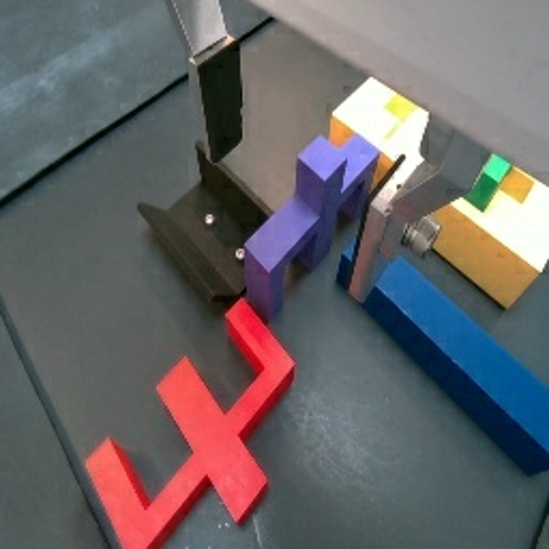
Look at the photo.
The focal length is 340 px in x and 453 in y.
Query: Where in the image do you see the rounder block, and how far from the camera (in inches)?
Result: no rounder block in this image
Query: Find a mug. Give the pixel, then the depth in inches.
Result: not in frame
